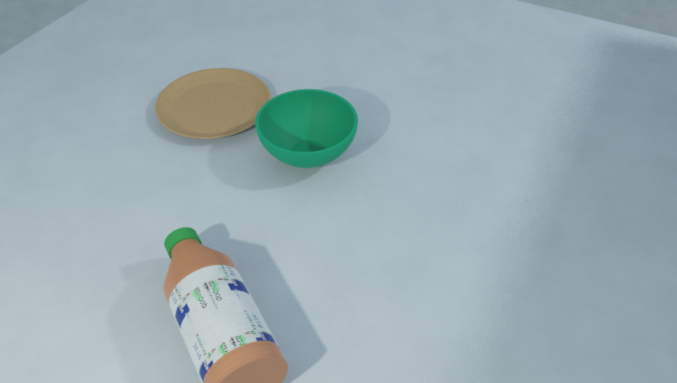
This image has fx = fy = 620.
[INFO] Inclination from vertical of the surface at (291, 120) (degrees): 39°
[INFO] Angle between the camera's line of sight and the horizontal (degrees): 46°
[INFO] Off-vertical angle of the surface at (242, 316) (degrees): 64°
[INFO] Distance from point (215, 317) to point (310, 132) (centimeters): 28 cm
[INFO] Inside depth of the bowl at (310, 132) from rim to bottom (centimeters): 5 cm
